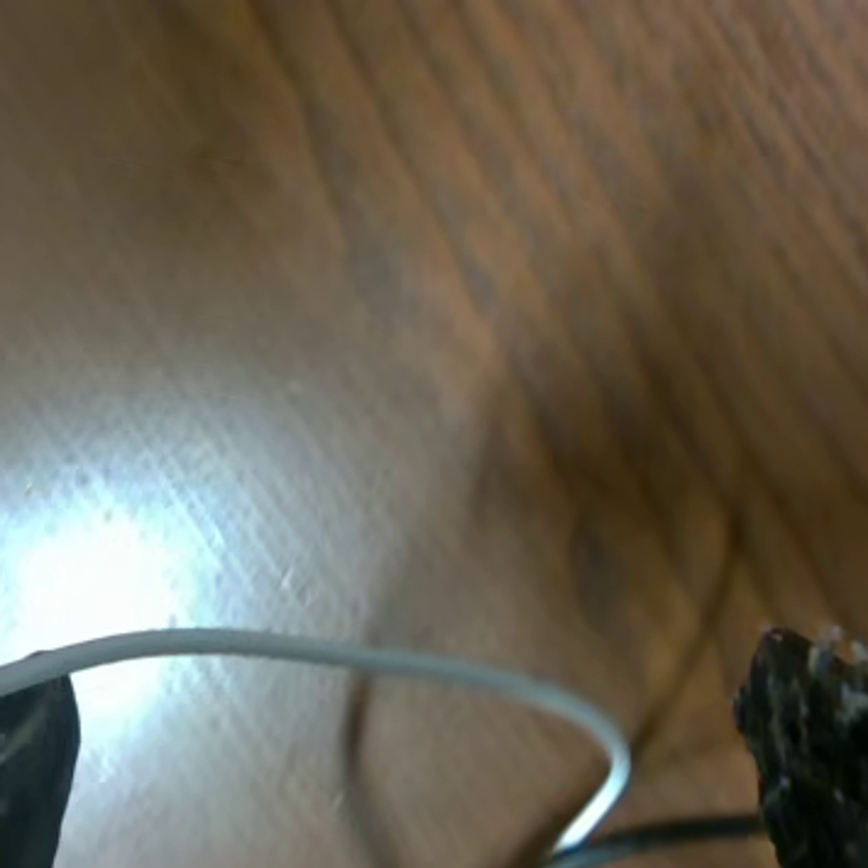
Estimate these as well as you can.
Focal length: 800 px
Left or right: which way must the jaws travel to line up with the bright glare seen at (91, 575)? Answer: left
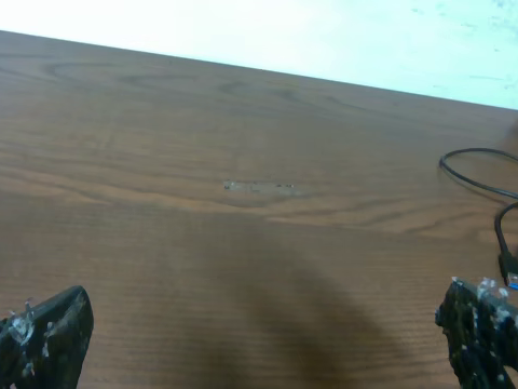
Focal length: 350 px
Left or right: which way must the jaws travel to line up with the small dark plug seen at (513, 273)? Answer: right
